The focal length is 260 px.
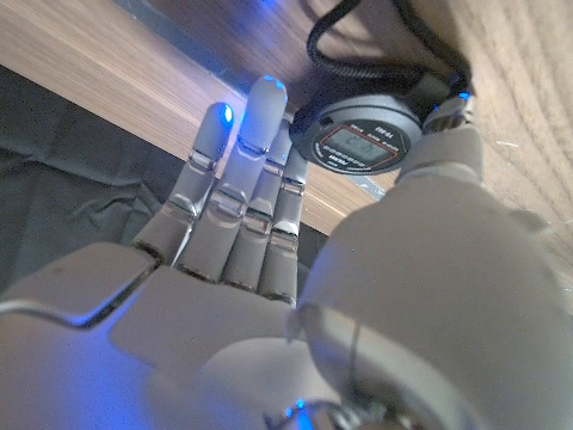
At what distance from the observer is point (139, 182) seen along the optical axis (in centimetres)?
34.2

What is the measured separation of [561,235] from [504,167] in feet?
0.282

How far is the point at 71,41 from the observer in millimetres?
163

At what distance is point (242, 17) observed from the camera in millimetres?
106

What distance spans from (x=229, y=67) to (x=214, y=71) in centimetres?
1.3

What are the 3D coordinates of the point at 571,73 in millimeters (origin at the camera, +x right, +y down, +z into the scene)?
(83, -39, 90)

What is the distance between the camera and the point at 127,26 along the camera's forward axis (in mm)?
133

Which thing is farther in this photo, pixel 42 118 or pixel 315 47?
pixel 42 118

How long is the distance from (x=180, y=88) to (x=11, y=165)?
0.249 meters

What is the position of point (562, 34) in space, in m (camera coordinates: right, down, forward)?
(0.073, -0.044, 0.081)

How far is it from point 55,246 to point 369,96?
0.364 meters

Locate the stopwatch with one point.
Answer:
(362, 139)

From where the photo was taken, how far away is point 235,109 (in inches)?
6.85

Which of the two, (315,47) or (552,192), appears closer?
(315,47)

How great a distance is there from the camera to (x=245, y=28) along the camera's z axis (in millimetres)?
111

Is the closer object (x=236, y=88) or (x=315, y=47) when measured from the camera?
(x=315, y=47)

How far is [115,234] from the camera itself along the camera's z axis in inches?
12.77

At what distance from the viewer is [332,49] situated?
10.7 cm
